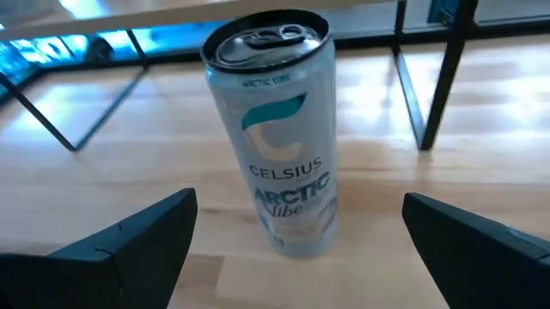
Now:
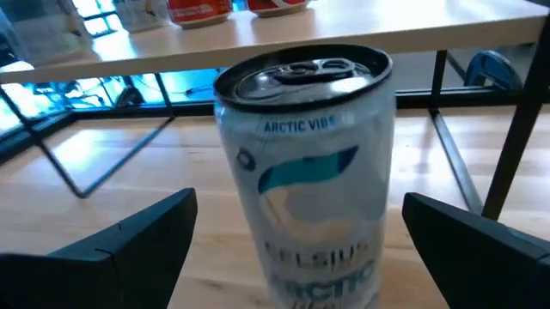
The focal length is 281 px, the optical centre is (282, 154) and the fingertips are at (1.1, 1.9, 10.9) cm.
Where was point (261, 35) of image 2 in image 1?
out of view
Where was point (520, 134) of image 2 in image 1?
[448, 72]
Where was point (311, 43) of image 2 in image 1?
[273, 7]
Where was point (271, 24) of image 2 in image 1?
out of view
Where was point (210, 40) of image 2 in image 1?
out of view
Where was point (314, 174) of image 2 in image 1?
[279, 113]
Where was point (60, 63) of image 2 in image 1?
[33, 20]
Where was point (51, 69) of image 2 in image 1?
[27, 27]
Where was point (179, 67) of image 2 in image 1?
[156, 24]
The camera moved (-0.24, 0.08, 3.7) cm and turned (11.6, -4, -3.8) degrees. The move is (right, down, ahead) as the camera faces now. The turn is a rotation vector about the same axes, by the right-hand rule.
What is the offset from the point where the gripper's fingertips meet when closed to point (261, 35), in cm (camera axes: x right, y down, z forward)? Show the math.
In image 1: out of view, so can't triangulate
Depth ≈ 19.5 cm
Right of the camera = (x - centre x) · depth / focal length = (261 - 282) · 19.5 / 281 = -1.5 cm
Down from the camera = (y - centre y) · depth / focal length = (35 - 154) · 19.5 / 281 = -8.3 cm
Offset = (right, down, depth) - fingertips = (-1.5, -8.3, 19.5) - (1.1, 1.9, 10.9) = (-2.6, -10.2, 8.6) cm
If I closed now, would that point be between the fingertips? no
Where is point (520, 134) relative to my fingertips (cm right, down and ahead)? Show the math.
In image 1: (448, 72)
Lens distortion: small
Corrected for the turn = (448, 72) rotated by (-11.6, 4, 3.8) degrees = (473, 141)
Shift in x = 473 - 520 = -47 px
Pixels from centre = 473 - 282 = 191 px
Depth = (focal length · move right - pixels from centre · move ahead) / shift = (281 · (-0.24) - 191 · 3.7) / (-47) = (-67.44 - 706.7) / (-47) = -774.14 / (-47) = 16.5 cm
Right of the camera ≈ 14.2 cm
Down from the camera ≈ -1.2 cm
Offset = (right, down, depth) - fingertips = (14.2, -1.2, 16.5) - (1.1, 1.9, 10.9) = (13.1, -3.1, 5.6) cm
If I closed now, would that point be between the fingertips? no
